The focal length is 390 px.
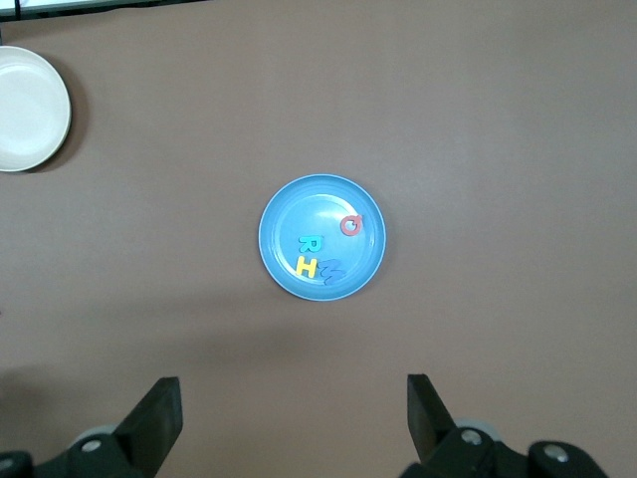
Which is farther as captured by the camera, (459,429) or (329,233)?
(329,233)

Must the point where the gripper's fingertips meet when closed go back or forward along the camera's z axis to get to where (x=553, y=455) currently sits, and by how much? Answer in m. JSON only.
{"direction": "back", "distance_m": 0.070}

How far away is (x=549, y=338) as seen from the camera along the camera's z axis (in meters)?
0.613

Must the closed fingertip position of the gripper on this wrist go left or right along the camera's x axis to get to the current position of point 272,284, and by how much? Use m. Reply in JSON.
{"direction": "left", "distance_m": 0.068}

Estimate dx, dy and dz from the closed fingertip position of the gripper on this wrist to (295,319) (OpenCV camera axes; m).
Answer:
(-0.031, 0.068, 0.464)

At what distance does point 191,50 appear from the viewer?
620 millimetres

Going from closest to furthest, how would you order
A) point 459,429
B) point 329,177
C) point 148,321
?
point 459,429
point 329,177
point 148,321

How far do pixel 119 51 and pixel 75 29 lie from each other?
0.271 ft

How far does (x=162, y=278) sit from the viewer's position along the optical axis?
0.634m

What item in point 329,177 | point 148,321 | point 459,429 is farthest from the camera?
point 148,321

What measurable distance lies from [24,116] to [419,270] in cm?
69.5

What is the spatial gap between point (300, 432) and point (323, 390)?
8.2cm

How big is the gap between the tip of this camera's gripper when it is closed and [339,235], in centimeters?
45.8

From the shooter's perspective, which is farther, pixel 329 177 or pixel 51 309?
pixel 51 309

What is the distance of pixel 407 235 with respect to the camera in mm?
616

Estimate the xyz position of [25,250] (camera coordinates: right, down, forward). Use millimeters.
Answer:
(-497, 17, 642)

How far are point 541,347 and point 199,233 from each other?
1.913 ft

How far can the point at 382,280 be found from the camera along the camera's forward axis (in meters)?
0.620

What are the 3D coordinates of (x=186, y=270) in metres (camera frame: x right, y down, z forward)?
(-0.220, 0.049, 0.632)

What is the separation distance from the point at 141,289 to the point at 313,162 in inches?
13.84

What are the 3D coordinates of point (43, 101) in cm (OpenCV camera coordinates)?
(-45.6, -22.9, 62.7)

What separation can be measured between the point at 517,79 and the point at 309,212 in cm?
38.9

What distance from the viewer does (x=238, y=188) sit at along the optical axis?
2.050 ft

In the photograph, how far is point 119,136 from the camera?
63.0cm

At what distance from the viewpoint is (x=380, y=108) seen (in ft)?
2.007

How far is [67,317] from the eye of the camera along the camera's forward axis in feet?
2.110

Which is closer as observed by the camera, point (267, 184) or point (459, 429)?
point (459, 429)
